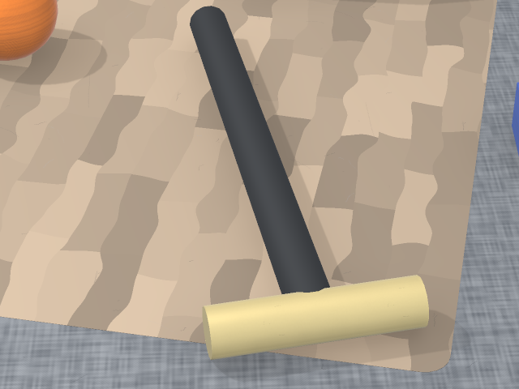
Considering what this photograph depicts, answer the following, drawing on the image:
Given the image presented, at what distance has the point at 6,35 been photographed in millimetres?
888

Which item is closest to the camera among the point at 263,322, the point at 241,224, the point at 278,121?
the point at 263,322

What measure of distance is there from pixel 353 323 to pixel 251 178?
0.13 m

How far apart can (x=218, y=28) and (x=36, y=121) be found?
5.27 inches

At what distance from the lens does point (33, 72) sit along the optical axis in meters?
0.91

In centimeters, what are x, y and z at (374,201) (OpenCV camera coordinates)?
(6.5, 0.4, 79.8)

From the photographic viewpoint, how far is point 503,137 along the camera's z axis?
84.9 cm

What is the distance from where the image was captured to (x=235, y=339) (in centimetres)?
68.1

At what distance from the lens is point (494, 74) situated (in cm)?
90.7

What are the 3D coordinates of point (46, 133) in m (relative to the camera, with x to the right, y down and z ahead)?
(-0.130, -0.037, 0.856)

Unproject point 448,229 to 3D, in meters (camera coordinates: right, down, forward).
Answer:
(0.105, 0.020, 0.777)

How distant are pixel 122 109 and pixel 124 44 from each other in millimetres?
78

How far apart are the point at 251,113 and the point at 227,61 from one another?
0.06 metres

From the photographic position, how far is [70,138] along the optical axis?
0.85m

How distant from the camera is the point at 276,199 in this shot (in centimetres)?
75.8

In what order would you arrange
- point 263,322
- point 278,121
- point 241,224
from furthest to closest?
point 278,121
point 241,224
point 263,322

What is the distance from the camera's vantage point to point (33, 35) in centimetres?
89.6

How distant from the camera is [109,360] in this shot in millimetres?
696

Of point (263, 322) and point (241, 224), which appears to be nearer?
point (263, 322)

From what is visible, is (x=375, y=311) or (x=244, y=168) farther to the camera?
(x=244, y=168)

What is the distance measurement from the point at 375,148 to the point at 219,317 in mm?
202

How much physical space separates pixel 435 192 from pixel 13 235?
241 millimetres
